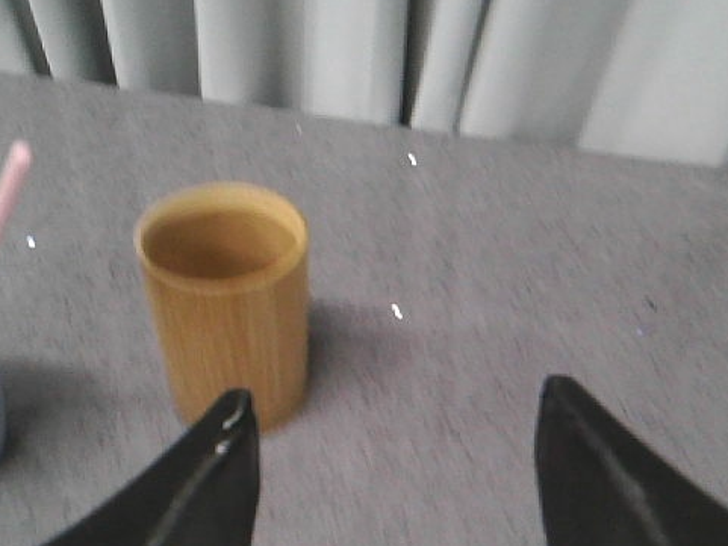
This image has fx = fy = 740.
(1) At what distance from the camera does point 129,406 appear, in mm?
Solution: Maybe 449 mm.
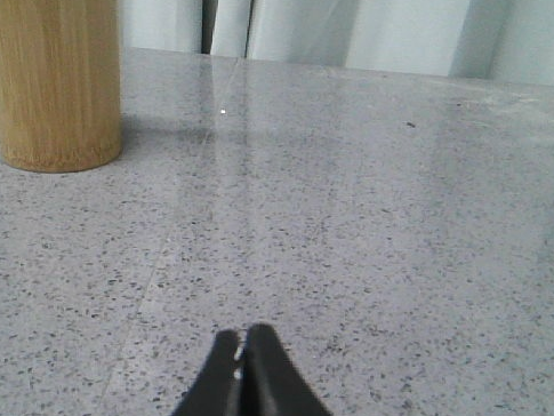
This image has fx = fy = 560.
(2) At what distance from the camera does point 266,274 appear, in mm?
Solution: Maybe 267 mm.
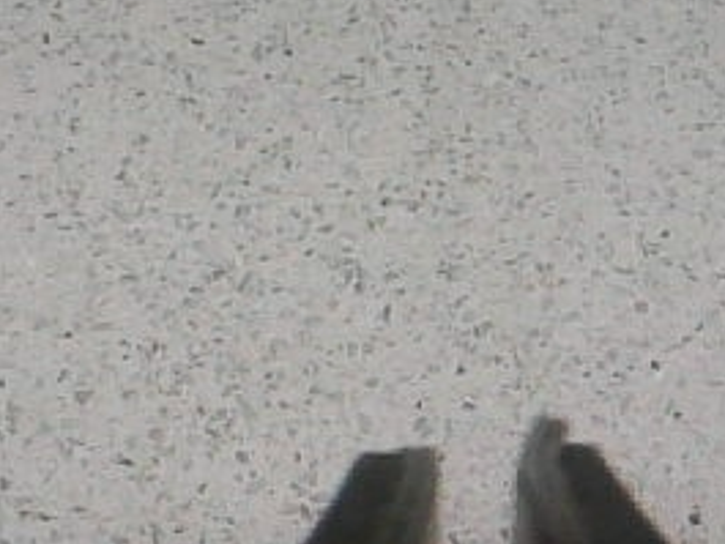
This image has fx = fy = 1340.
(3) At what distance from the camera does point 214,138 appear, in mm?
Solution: Maybe 301 mm.
